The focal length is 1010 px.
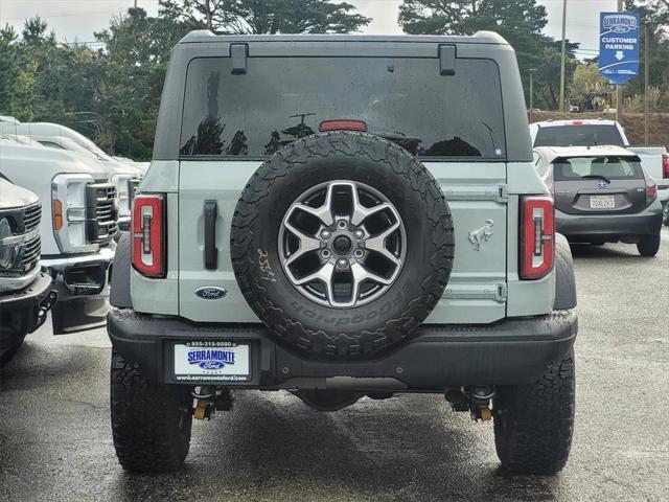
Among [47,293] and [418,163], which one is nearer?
[418,163]

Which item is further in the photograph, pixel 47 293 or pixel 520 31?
pixel 520 31

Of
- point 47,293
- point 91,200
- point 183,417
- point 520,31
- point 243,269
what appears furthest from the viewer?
point 520,31

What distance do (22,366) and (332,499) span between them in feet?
11.5

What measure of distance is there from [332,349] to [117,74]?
56.2 metres

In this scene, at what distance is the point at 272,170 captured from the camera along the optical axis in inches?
150

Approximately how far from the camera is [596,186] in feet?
43.4

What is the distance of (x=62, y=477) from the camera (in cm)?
456

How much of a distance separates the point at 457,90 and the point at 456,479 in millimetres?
1743

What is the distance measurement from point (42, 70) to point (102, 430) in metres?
60.5

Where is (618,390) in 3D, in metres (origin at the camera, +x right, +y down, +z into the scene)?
(1.79, 0.88, 6.34)

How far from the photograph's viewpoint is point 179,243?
4.15m

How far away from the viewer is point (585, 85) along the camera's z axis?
7069 centimetres

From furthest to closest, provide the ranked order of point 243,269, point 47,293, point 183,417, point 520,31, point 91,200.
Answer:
point 520,31, point 91,200, point 47,293, point 183,417, point 243,269

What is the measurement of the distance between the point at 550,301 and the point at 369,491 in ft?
3.73

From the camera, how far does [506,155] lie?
418 centimetres

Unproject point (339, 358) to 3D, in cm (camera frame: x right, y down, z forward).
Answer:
(2, 42, 399)

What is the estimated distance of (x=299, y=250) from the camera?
3.88m

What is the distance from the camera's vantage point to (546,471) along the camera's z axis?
180 inches

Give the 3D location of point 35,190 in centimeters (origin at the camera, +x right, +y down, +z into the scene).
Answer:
(-204, -41, 688)

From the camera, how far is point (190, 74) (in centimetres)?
426

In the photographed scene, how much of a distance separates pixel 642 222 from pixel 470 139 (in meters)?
9.72

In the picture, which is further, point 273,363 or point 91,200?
point 91,200
